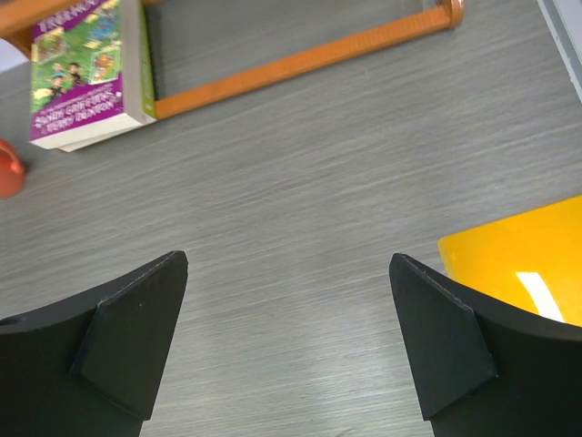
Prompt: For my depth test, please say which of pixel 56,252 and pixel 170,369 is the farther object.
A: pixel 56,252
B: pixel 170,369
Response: A

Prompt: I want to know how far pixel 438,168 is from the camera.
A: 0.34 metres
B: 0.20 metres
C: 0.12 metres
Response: A

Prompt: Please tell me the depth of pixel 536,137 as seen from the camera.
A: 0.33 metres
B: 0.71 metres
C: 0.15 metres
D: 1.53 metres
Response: A

